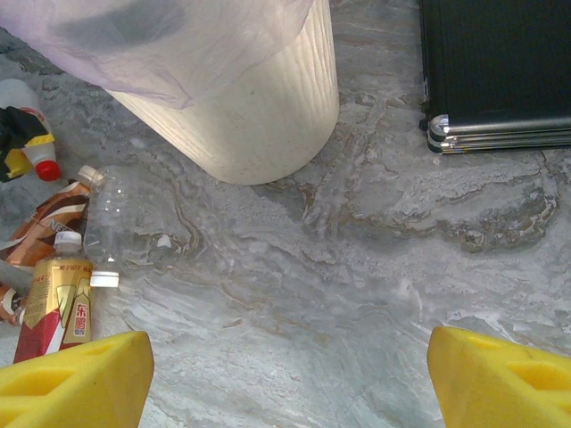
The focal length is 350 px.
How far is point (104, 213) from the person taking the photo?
1.647 ft

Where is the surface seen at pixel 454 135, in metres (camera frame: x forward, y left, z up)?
(0.347, -0.168, 0.080)

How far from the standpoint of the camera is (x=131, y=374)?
0.083 meters

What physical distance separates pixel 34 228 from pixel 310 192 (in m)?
0.364

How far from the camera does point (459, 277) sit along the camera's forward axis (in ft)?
1.140

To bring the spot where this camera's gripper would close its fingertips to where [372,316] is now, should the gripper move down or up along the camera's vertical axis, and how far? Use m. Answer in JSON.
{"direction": "down", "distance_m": 0.070}

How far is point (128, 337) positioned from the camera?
0.084 meters

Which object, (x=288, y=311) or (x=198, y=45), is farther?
(x=288, y=311)

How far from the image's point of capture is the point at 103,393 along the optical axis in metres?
0.072

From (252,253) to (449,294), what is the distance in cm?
21.9

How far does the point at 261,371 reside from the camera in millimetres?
368

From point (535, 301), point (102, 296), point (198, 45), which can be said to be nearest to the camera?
point (198, 45)

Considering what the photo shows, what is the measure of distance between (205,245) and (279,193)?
0.115 metres

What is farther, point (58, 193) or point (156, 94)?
point (58, 193)

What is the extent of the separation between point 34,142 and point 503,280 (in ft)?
2.045

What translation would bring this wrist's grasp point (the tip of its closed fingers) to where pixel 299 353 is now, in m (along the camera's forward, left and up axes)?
(0.270, -0.012, -0.110)

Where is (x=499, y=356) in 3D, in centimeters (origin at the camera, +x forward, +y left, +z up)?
(7.3, -4.5, -3.0)

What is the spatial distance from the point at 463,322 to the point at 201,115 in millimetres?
307

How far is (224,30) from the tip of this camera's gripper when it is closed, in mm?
192

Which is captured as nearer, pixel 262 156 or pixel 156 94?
pixel 156 94

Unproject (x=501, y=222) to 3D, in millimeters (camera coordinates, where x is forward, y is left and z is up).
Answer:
(355, -221, -8)

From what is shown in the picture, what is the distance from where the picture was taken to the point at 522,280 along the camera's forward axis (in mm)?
331

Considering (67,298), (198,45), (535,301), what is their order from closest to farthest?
1. (198,45)
2. (535,301)
3. (67,298)

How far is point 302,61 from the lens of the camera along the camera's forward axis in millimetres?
292

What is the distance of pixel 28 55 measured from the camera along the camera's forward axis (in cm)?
71.1

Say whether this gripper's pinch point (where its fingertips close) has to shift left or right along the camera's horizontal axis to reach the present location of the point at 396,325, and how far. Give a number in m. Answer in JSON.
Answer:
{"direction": "right", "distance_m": 0.109}

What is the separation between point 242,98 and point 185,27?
0.081m
